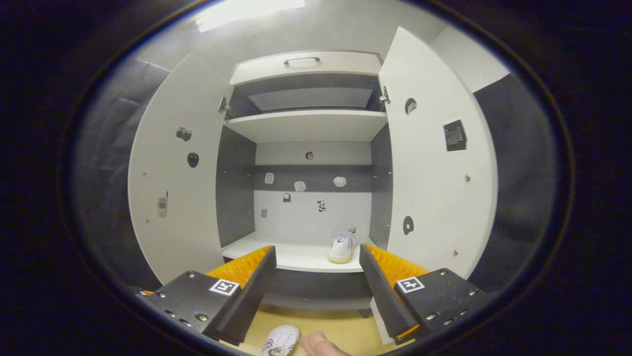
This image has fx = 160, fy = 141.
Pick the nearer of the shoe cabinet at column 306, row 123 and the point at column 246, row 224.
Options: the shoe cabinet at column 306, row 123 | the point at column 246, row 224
the shoe cabinet at column 306, row 123
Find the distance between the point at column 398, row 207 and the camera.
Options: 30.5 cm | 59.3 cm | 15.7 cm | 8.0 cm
30.5 cm
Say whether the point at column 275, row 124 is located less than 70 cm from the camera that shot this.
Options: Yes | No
Yes
